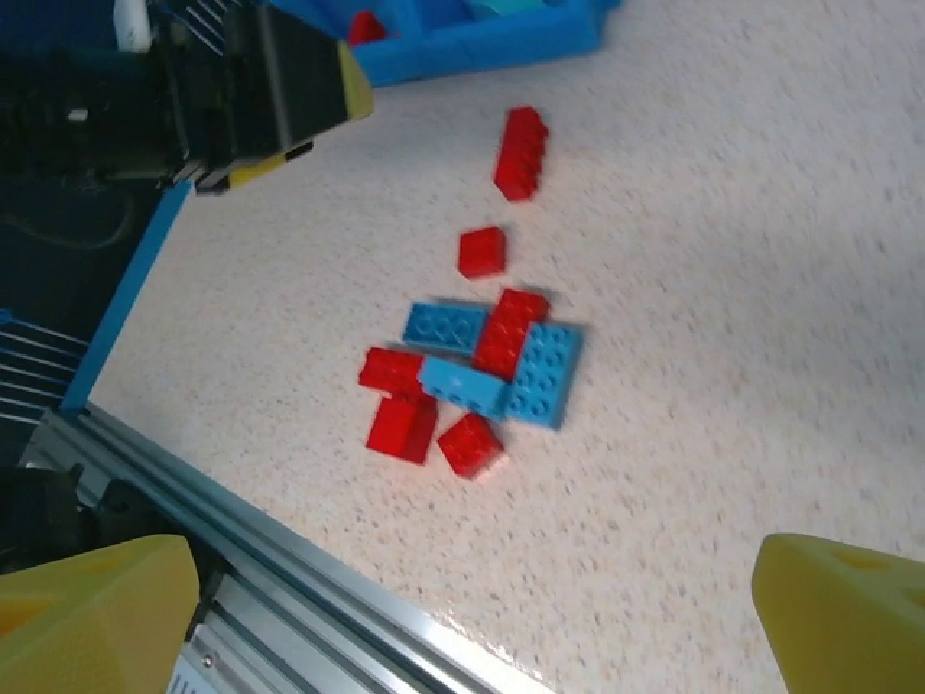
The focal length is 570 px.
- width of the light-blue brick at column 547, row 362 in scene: 3.5 centimetres.
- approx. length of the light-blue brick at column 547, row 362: 6.3 centimetres.
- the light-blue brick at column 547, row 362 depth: 35.4 centimetres.
